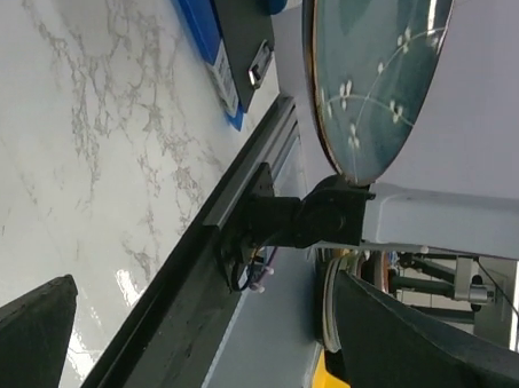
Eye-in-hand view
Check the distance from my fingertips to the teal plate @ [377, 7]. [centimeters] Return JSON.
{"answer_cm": 21.2}
